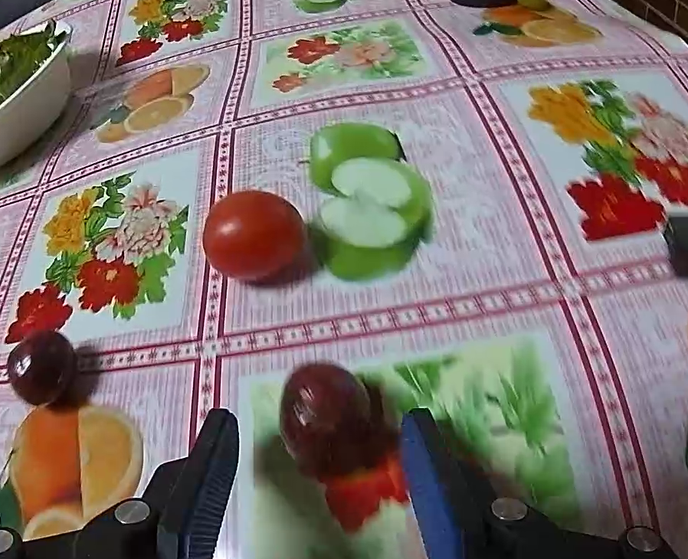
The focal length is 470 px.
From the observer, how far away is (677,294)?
0.441 feet

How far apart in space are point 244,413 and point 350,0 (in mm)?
306

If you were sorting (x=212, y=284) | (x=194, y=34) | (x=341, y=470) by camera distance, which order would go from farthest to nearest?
1. (x=194, y=34)
2. (x=212, y=284)
3. (x=341, y=470)

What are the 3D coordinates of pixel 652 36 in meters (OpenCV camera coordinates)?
(0.191, -0.151, 0.216)

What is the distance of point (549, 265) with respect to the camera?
151mm

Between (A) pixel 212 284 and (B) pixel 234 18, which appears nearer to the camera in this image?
(A) pixel 212 284

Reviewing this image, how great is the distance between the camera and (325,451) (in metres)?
0.112

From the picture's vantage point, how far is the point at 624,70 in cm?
20.0

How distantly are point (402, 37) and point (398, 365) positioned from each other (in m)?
0.210

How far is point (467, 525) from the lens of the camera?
0.239ft

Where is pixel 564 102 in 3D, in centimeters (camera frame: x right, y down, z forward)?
(10.4, -8.3, 19.4)

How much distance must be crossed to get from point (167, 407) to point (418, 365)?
0.082 metres

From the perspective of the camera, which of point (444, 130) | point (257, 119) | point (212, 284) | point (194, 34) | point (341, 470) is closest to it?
point (341, 470)

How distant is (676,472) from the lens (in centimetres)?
10.2

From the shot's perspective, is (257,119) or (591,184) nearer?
(591,184)

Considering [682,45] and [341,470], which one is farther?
[682,45]

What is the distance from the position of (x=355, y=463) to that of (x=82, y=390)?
10.5 cm

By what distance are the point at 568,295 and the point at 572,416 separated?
0.137 feet

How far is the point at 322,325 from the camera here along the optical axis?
15.4cm

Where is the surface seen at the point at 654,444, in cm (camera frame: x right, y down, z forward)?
(9.1, 4.6, 10.9)

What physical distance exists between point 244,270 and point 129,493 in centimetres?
8.4

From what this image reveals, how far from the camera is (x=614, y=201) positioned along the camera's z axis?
0.524ft

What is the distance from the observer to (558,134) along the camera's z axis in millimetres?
183
